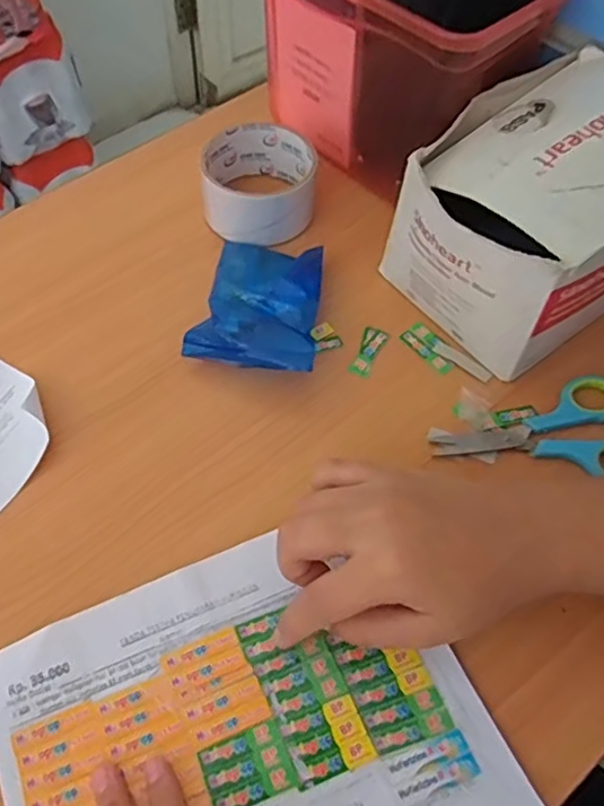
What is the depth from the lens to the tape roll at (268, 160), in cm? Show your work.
Opposite edges: (258, 122), (258, 245)
Physical size across the line of sight ≈ 9.0 cm
Size in pixels = 245 - 122 = 123 px
Focal length ≈ 650 px
Depth = focal length × physical size / size in pixels = 650 × 9.0 / 123 = 47.6 cm
